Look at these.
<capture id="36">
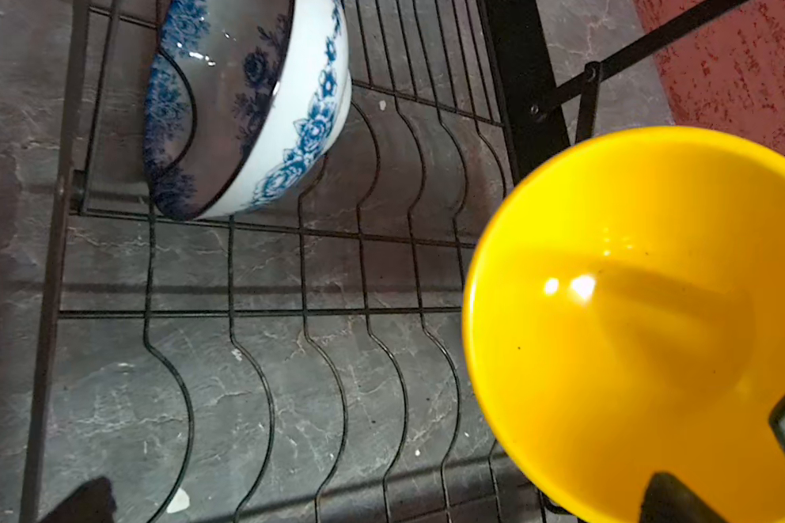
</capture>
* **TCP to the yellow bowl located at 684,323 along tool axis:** 8 centimetres
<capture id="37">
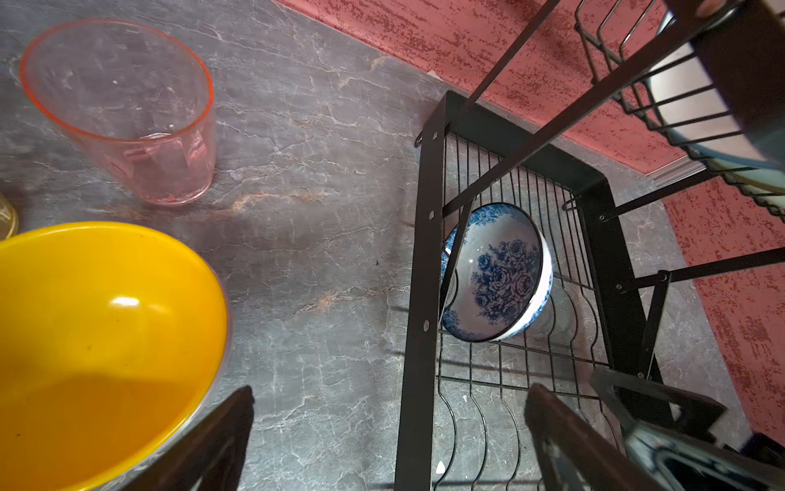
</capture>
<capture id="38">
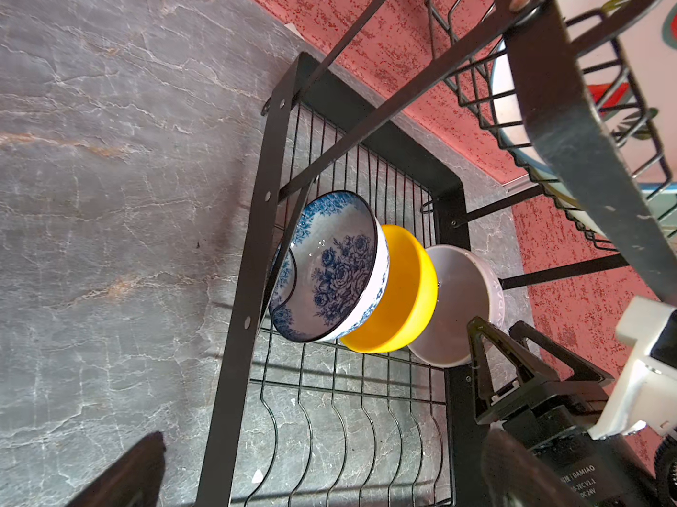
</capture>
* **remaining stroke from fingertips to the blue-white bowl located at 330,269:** 21 centimetres
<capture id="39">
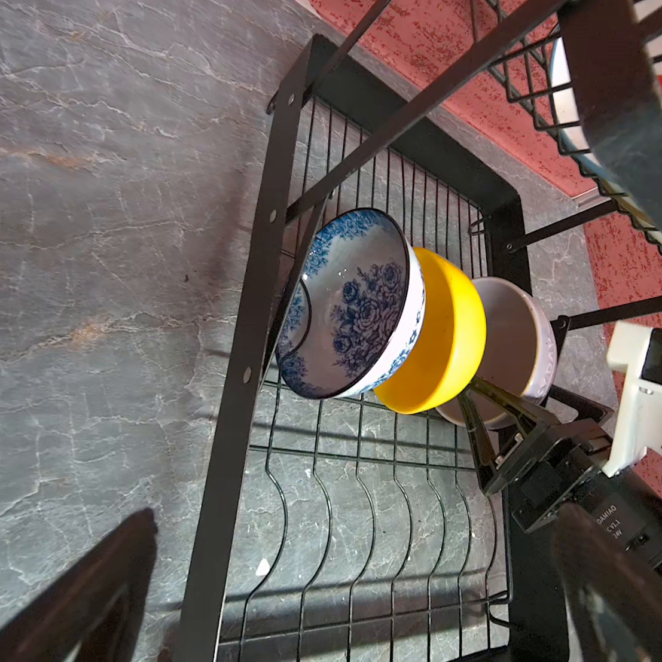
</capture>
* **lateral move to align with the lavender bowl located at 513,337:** 12 centimetres to the right
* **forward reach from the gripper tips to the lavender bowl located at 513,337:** 20 centimetres
